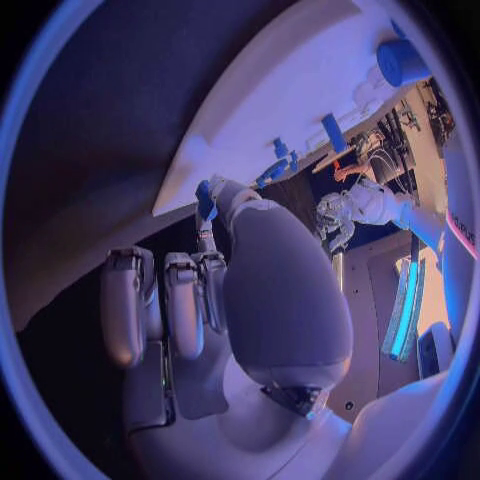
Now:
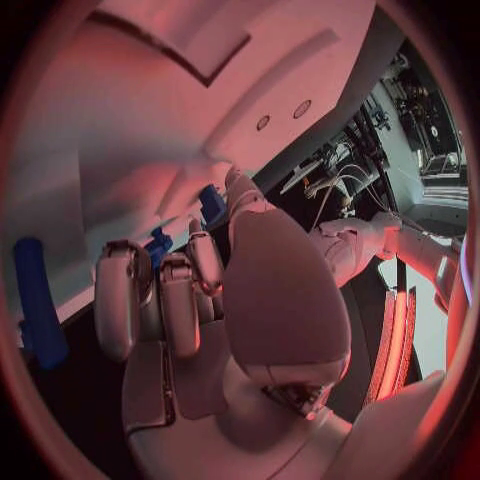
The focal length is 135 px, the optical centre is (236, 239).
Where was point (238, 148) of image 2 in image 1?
[341, 125]
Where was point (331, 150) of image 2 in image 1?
[364, 139]
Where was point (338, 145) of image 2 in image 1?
[370, 135]
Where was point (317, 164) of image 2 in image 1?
[350, 149]
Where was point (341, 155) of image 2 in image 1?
[372, 145]
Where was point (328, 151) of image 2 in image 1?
[361, 139]
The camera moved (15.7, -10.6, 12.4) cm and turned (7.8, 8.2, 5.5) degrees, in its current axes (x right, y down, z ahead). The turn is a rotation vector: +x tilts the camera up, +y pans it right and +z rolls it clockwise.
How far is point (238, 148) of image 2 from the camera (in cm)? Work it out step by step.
In image 1: (341, 125)
Lens distortion: too large to triangulate
Depth: about 10.4 cm
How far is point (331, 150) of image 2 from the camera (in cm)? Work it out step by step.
In image 1: (364, 139)
Lens distortion: too large to triangulate
Depth: about 94.1 cm
